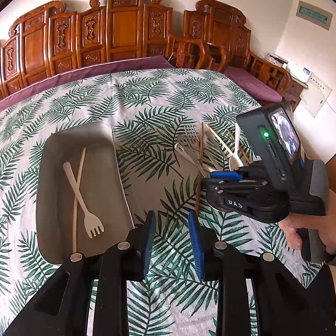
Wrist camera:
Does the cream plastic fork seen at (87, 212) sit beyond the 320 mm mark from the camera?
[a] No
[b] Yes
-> [a] No
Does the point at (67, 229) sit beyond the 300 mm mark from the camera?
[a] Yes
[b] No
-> [b] No
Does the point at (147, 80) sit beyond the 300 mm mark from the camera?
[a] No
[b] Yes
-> [b] Yes
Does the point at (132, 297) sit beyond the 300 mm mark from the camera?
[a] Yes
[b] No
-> [b] No
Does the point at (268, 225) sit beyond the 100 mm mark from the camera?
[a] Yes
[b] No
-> [a] Yes
